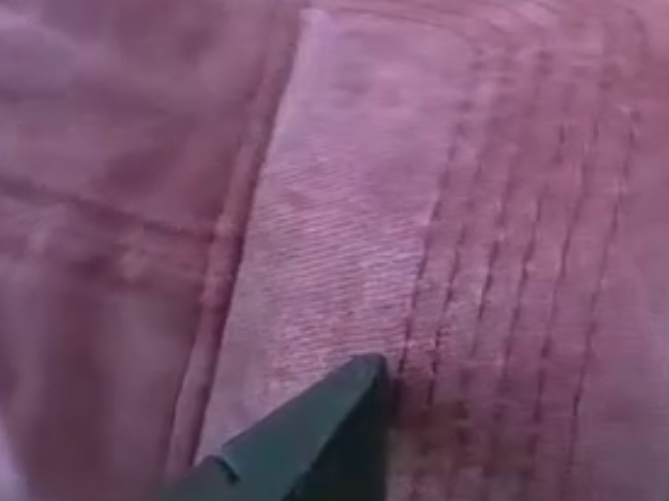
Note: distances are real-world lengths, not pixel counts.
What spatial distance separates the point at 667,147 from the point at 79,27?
98 mm

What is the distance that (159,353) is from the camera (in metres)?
0.13

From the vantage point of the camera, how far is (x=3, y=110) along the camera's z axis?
144 millimetres

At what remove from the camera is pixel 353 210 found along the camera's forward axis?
11.7cm

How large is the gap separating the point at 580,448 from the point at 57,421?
8.5 centimetres

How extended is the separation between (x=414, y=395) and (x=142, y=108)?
0.217 feet

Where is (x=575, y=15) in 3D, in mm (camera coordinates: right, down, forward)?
(35, -34, 111)

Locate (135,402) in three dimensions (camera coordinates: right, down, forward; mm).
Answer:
(-31, 24, 134)

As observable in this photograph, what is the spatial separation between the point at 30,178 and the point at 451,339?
0.253 feet

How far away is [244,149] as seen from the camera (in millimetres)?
130

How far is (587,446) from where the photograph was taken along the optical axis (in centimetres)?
10.0

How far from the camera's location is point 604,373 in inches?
3.93

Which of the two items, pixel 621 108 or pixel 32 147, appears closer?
pixel 621 108

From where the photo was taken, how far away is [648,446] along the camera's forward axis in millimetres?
98

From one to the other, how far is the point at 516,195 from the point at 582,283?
0.050 ft

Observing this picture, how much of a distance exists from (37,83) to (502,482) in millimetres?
99

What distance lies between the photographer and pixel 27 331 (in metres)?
0.14

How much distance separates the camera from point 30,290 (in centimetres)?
13.9

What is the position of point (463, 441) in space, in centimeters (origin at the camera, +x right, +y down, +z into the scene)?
(1.8, 2.6, 10.6)
